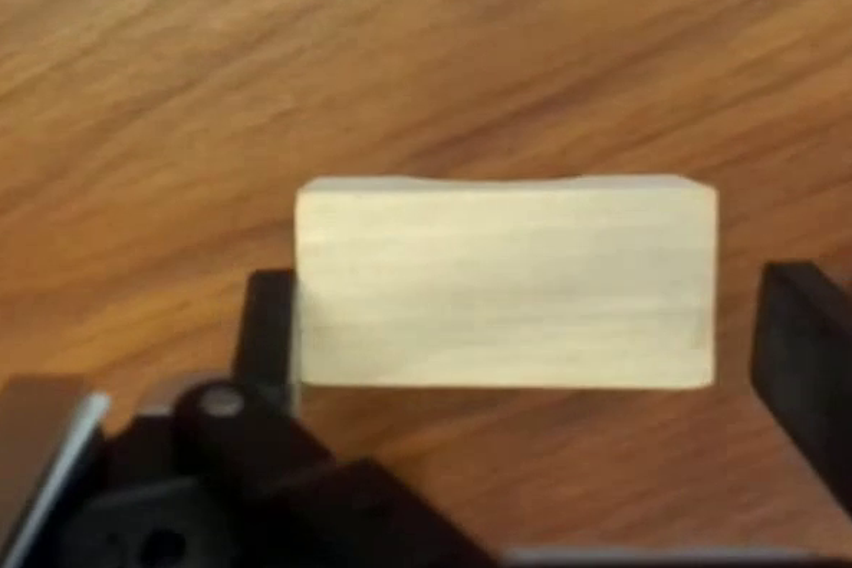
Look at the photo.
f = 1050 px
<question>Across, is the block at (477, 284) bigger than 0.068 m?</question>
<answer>no</answer>
